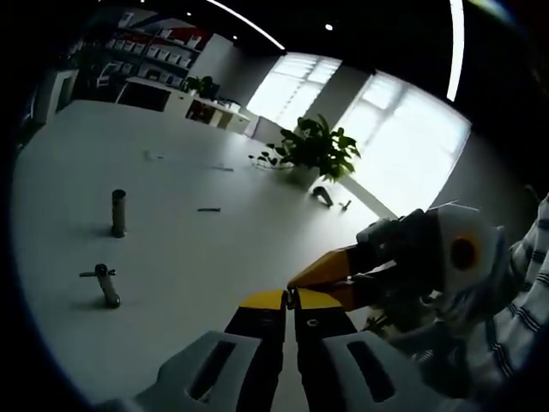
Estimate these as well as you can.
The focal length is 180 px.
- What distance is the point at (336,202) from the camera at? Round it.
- 43 in
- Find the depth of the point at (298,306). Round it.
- 4 in
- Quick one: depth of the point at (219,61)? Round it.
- 133 in
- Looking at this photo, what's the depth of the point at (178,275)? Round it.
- 8 in
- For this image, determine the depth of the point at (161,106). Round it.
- 78 in
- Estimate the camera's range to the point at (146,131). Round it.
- 17 in
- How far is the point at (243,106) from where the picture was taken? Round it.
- 146 in
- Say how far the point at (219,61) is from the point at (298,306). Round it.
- 216 in
